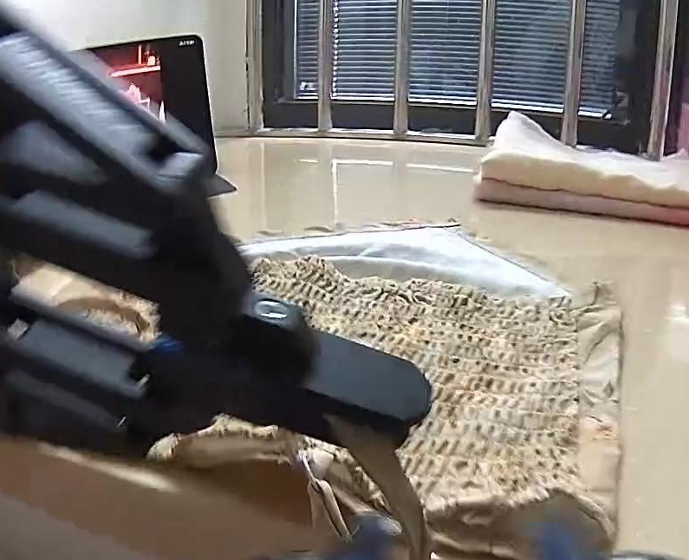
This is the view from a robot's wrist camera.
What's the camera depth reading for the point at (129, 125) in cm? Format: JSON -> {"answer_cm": 11}
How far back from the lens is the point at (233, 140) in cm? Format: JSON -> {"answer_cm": 108}
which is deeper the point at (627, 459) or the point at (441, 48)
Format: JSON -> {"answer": "point at (441, 48)"}
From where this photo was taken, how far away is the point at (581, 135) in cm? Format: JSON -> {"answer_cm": 94}
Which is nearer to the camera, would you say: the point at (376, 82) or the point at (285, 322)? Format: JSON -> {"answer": "point at (285, 322)"}
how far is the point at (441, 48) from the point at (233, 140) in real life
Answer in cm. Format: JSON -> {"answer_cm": 37}
